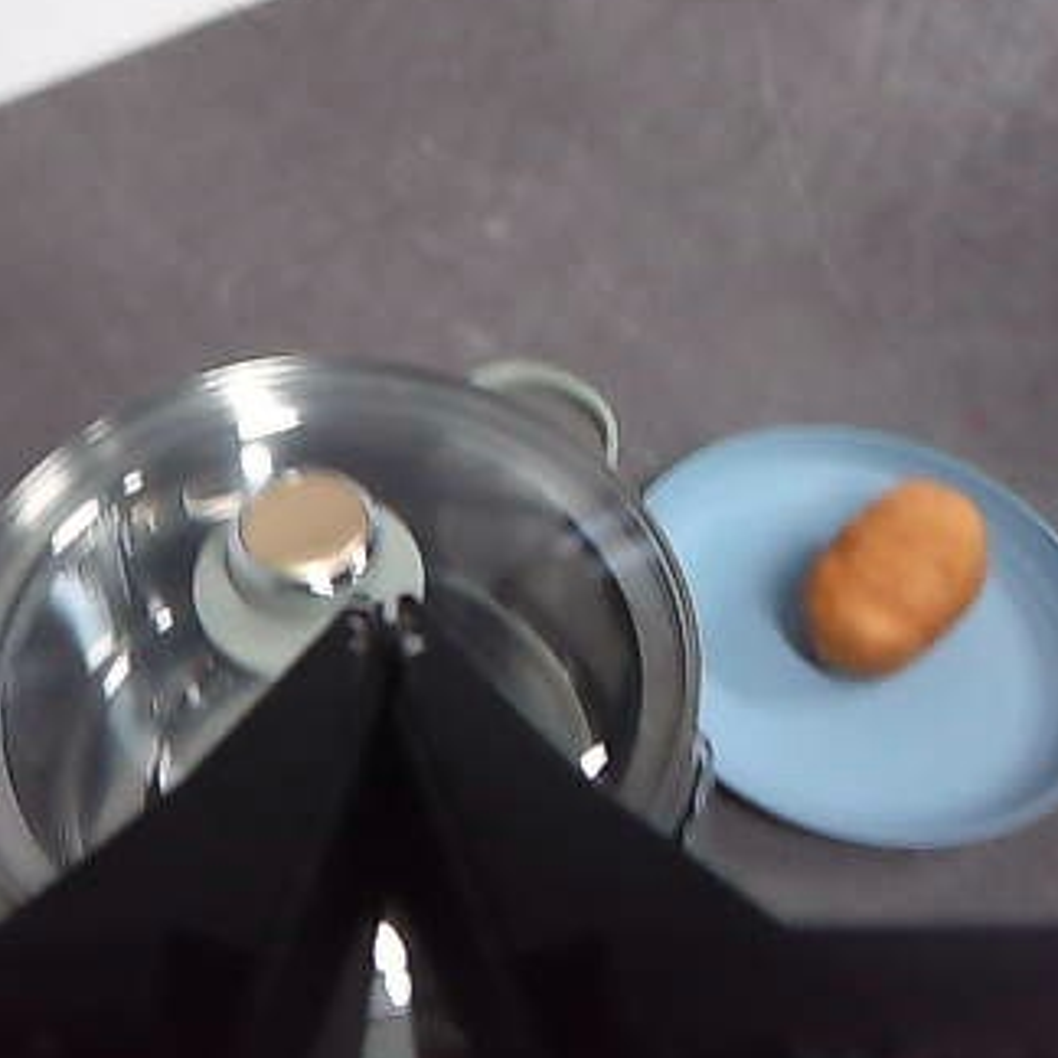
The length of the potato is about 90 millimeters.
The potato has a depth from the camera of 577 millimeters.
